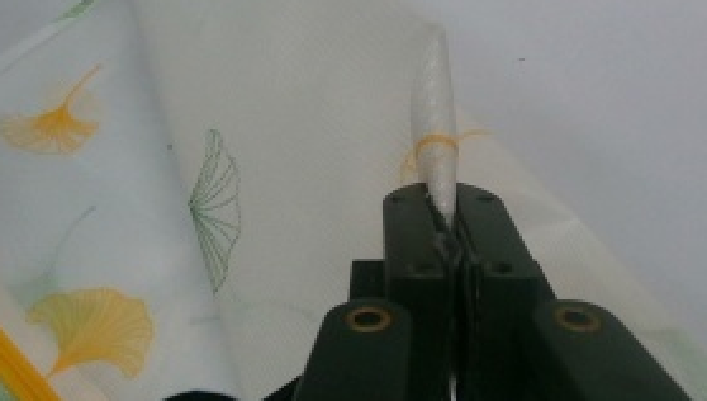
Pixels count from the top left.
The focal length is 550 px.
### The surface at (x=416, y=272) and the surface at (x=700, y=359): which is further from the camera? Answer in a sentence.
It would be the surface at (x=700, y=359).

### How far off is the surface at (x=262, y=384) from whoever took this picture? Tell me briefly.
Somewhere near 17.7 centimeters.

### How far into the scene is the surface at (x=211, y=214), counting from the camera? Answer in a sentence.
That's 22.2 centimeters.

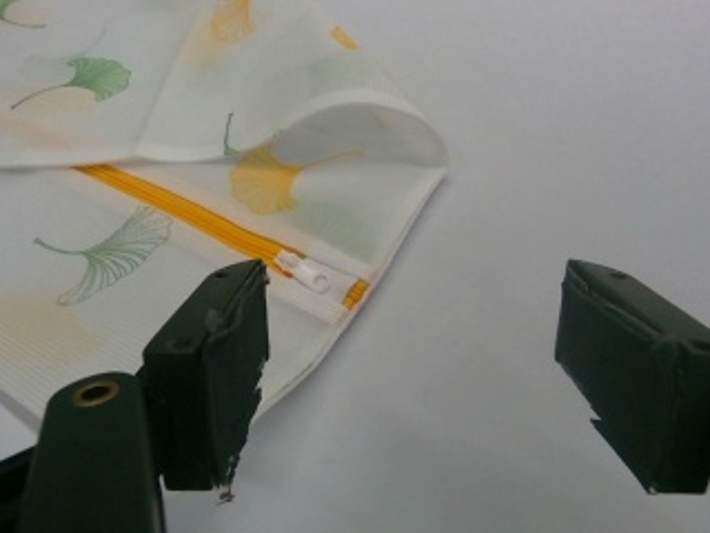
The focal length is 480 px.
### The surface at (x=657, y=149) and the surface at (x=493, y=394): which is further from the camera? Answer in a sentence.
It would be the surface at (x=657, y=149).

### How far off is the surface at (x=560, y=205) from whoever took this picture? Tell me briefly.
Somewhere near 19.7 centimeters.

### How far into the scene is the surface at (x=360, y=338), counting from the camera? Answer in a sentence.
That's 16.9 centimeters.

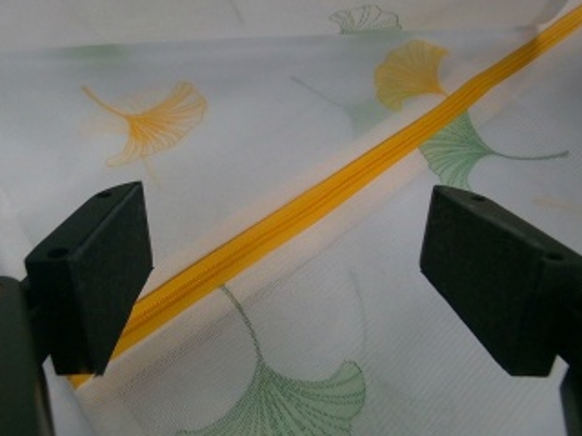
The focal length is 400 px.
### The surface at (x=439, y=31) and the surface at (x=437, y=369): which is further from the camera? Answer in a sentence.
It would be the surface at (x=439, y=31).

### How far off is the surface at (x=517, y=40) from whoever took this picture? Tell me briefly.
Somewhere near 21.2 centimeters.

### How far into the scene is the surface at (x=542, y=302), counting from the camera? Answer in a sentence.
That's 7.6 centimeters.

